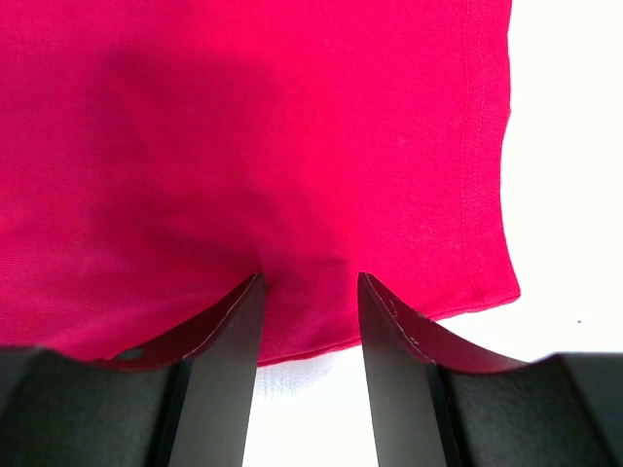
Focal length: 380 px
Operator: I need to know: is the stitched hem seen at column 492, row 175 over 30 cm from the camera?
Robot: No
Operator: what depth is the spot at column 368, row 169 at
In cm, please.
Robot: 16 cm
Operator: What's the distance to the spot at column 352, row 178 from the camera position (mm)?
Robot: 156 mm
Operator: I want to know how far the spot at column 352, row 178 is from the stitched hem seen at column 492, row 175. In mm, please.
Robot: 72 mm
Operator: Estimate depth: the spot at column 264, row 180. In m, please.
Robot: 0.14 m
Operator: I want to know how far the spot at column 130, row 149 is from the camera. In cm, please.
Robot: 13 cm
